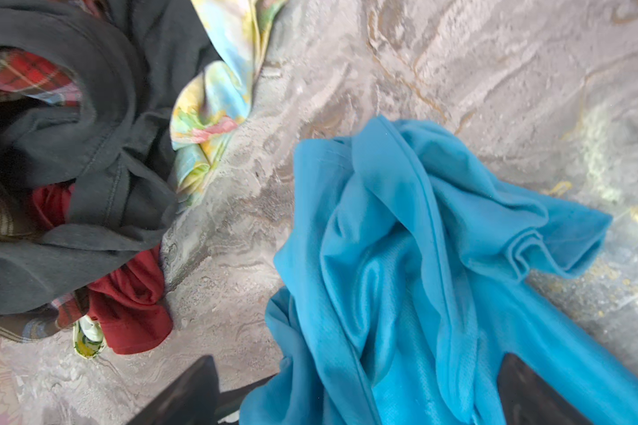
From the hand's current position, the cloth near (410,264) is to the right.
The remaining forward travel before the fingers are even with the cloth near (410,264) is 6 cm.
